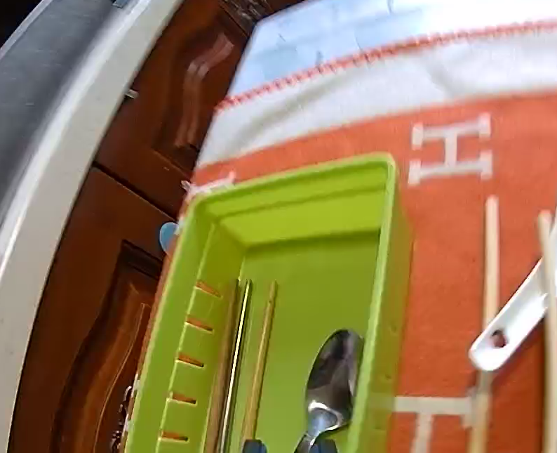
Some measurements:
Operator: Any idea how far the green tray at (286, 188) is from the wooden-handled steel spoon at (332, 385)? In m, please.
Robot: 0.095 metres
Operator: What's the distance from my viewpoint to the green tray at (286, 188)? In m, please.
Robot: 0.209 metres
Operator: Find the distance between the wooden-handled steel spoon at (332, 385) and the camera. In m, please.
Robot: 0.168 metres
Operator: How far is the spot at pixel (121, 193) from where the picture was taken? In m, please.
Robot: 0.390 metres
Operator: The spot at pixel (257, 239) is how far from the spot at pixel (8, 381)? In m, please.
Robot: 0.197 metres
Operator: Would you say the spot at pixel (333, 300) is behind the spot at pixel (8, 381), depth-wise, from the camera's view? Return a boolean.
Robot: false
